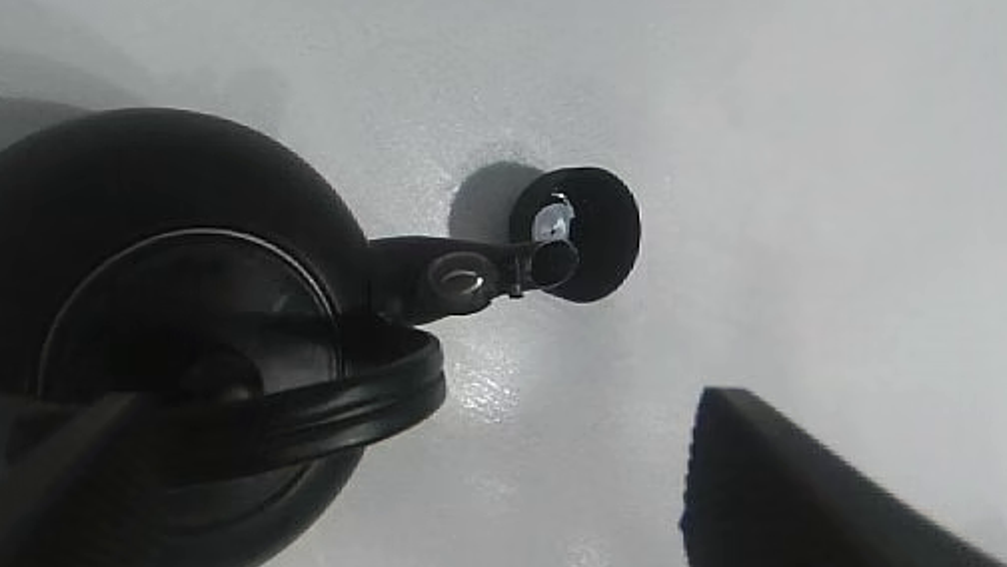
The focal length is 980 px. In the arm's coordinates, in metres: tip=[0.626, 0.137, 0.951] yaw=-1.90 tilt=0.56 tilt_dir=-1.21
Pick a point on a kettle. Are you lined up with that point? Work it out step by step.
Kettle: at (126, 348)
Where the gripper would land: (190, 335)
Offset right in the image ≈ -0.013 m
Offset up in the image ≈ -0.001 m
Image right, in the arm's axes = (cos(yaw), sin(yaw)) = (cos(-1.90), sin(-1.90)) = (-0.323, -0.946)
Image up, in the arm's axes = (-sin(yaw), cos(yaw)) = (0.946, -0.323)
Move = offset right * image right + offset up * image up = -0.013 * (-0.323, -0.946) + (-0.001) * (0.946, -0.323) = (0.003, 0.013) m
Goal = tip + move = (0.626, 0.137) + (0.003, 0.013) = (0.629, 0.150) m
Distance to move = sqrt(0.003^2 + 0.013^2) = 0.013 m
Lined up (within 0.02 m)? 0.013 < 0.02, so yes
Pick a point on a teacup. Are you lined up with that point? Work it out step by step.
Teacup: at (584, 234)
Where the gripper would land: (190, 335)
Offset right in the image ≈ 0.164 m
Offset up in the image ≈ 0.018 m
Image right, in the arm's axes = (cos(yaw), sin(yaw)) = (cos(-1.90), sin(-1.90)) = (-0.323, -0.946)
Image up, in the arm's axes = (-sin(yaw), cos(yaw)) = (0.946, -0.323)
Move = offset right * image right + offset up * image up = 0.164 * (-0.323, -0.946) + 0.018 * (0.946, -0.323) = (-0.036, -0.161) m
Goal = tip + move = (0.626, 0.137) + (-0.036, -0.161) = (0.590, -0.024) m
Distance to move = sqrt((-0.036)^2 + (-0.161)^2) = 0.165 m
Lined up (within 0.02 m)? 0.165 >= 0.02, so no
